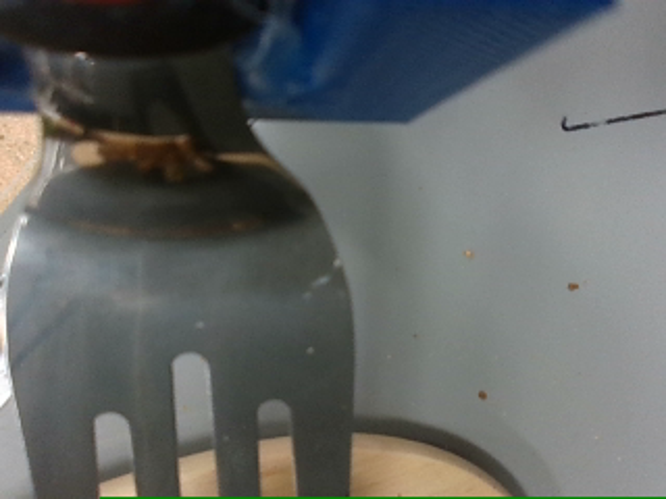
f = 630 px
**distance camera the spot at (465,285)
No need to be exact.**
About 17 cm from the camera.

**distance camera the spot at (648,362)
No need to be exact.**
About 18 cm from the camera.

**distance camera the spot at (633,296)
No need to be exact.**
About 18 cm from the camera.

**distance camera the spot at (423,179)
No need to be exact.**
About 16 cm from the camera.

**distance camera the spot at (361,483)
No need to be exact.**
About 16 cm from the camera.

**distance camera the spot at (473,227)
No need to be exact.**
About 17 cm from the camera.

